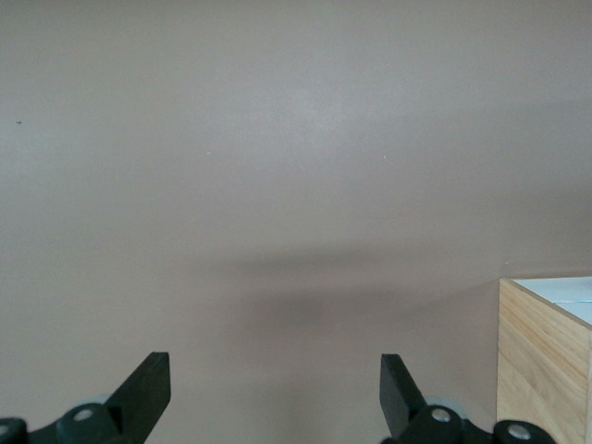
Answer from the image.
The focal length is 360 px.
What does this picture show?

Two black gripper fingers reach in from the bottom over a mostly bare, greyish-beige surface, with part of a wooden box-like object at the right edge.

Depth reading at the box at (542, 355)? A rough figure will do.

About 47 centimetres.

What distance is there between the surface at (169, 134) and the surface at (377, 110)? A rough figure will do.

Around 32 centimetres.

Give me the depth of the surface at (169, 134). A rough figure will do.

The camera is 56 centimetres from the surface at (169, 134).

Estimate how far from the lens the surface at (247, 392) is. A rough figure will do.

The surface at (247, 392) sits about 62 centimetres away.

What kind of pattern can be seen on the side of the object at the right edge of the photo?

It has a light wood grain pattern.

